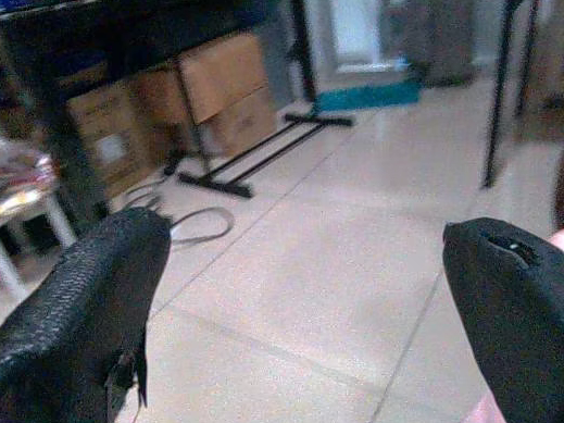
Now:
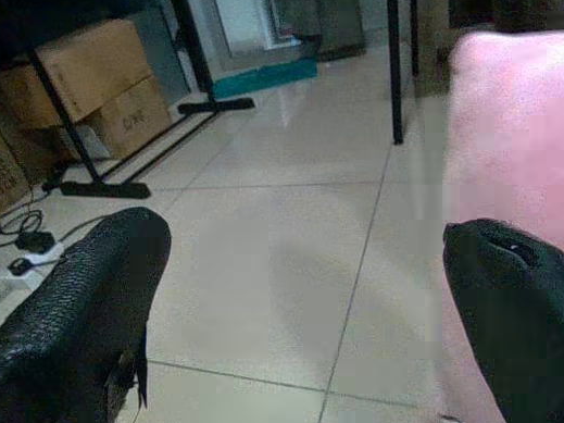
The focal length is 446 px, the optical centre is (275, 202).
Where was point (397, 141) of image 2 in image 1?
[487, 184]
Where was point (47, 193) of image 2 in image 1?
[165, 178]
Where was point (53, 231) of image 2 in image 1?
[172, 213]
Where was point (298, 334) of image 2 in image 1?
[369, 342]
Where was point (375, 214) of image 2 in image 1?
hidden
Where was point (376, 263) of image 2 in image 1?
[446, 295]
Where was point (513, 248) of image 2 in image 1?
on the gripper
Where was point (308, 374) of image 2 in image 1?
[373, 376]
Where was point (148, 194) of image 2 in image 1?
[252, 195]
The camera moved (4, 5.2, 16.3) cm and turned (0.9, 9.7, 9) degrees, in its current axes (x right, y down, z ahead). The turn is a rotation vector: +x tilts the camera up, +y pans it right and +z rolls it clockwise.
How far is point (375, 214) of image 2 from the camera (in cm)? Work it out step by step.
Match in image 1: hidden, so can't triangulate
Estimated depth ≈ 92.4 cm
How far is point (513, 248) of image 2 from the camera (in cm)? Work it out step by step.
Match in image 1: it moves with the camera, so can't triangulate
Estimated depth ≈ 7.8 cm
